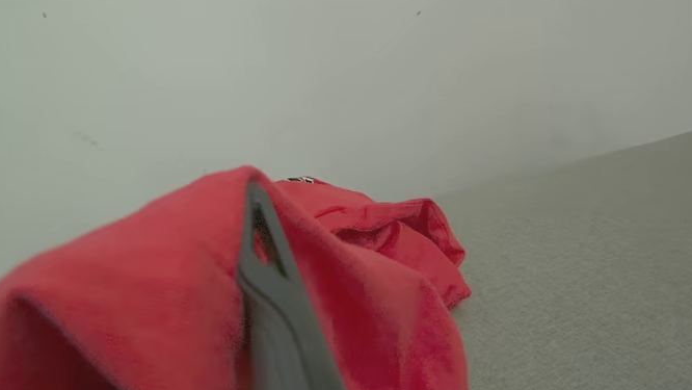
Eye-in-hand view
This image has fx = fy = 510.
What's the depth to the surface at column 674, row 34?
~43.8 inches
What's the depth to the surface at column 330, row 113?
~31.3 inches
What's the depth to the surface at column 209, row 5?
~25.6 inches
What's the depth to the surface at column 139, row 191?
~26.9 inches
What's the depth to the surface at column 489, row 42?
~35.2 inches
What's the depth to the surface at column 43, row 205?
~24.5 inches
